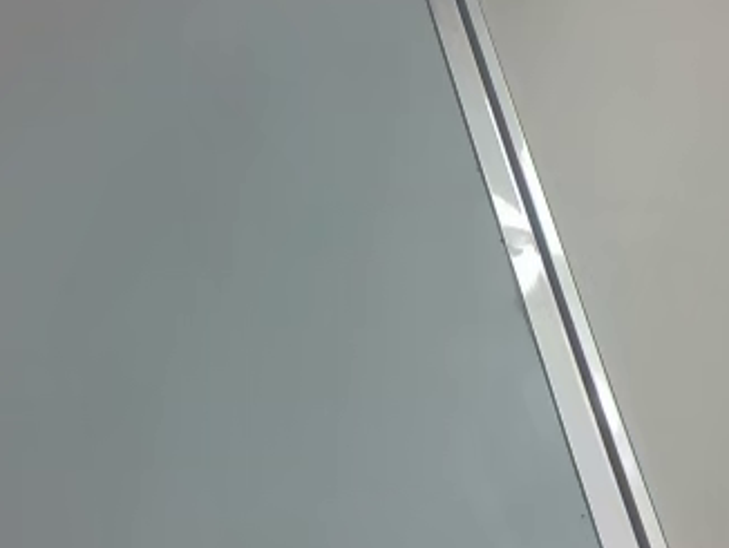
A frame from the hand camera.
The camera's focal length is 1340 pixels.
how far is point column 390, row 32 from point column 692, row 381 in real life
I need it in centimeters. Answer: It's about 17.3 cm.
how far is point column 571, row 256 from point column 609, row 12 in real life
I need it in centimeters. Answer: It's about 11.7 cm.
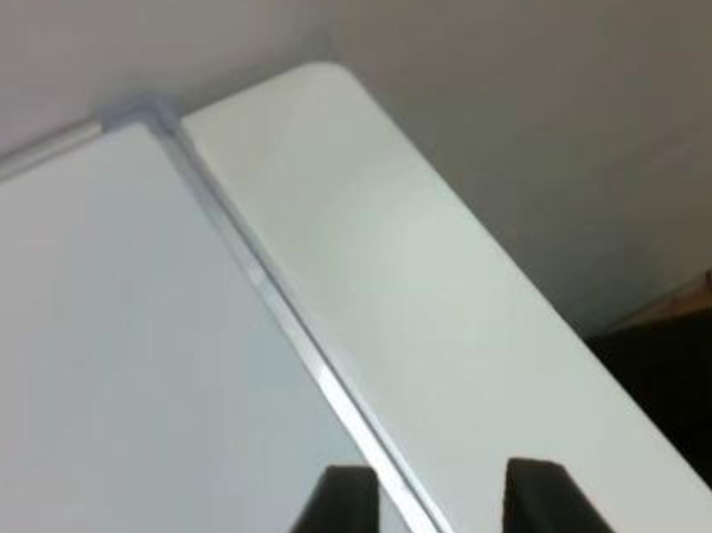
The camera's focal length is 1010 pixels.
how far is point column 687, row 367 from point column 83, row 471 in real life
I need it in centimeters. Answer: It's about 94.7 cm.
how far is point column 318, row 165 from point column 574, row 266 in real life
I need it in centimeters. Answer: It's about 66.3 cm.
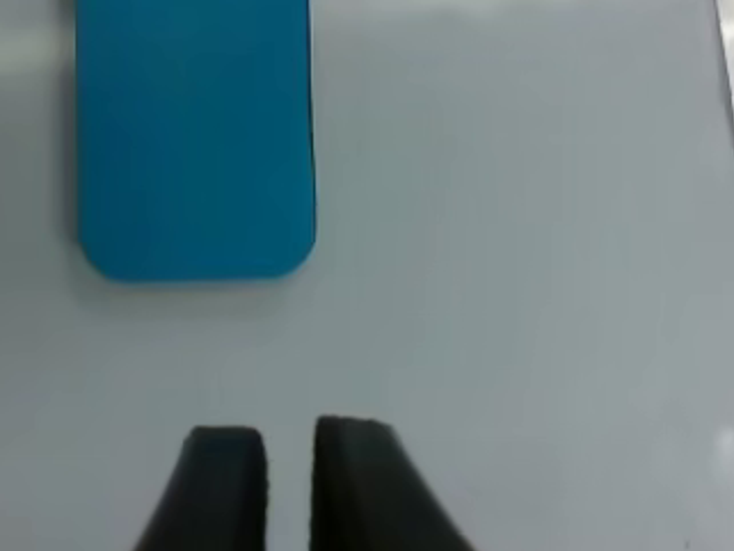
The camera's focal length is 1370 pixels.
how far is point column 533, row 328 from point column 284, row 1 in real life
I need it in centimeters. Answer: It's about 9.3 cm.
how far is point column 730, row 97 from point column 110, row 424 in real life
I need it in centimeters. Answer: It's about 15.8 cm.
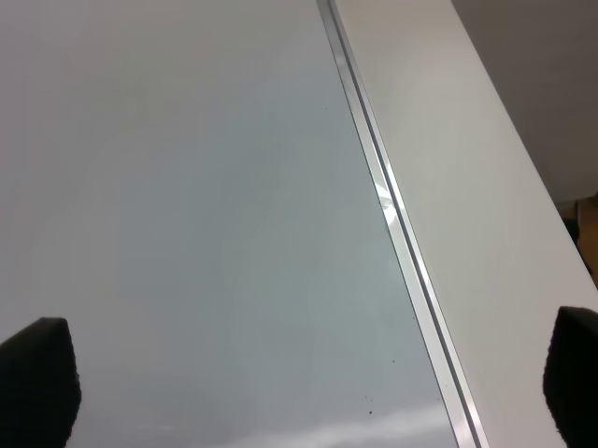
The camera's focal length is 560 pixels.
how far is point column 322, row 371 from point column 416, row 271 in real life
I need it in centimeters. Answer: It's about 10.4 cm.
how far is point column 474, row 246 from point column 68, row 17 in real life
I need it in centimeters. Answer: It's about 45.9 cm.
